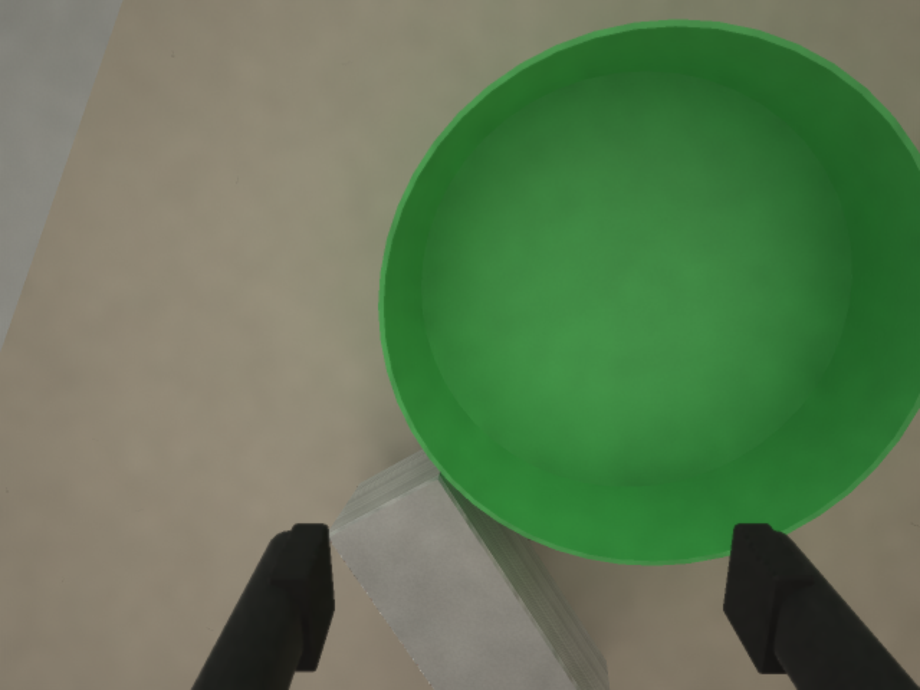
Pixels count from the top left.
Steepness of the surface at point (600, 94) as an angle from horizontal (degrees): 0°
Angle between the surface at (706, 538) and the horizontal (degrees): 89°
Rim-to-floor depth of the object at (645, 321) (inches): 1.5 inches
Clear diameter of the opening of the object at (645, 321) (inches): 4.8 inches
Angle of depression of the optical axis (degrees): 74°
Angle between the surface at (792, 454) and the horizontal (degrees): 87°
